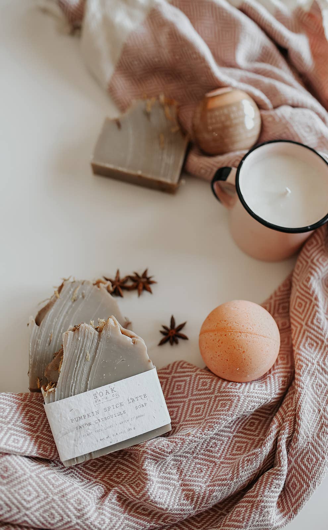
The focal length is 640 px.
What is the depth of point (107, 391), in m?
0.43
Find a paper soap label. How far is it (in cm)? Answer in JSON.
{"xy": [107, 414], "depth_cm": 43.1}
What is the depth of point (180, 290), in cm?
51.2
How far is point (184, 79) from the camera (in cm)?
55.6
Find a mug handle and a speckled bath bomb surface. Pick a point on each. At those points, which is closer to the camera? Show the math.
Mug handle: at (224, 186), depth ~ 50.6 cm
Speckled bath bomb surface: at (239, 341), depth ~ 43.4 cm
Depths: 43.4 < 50.6
Answer: speckled bath bomb surface
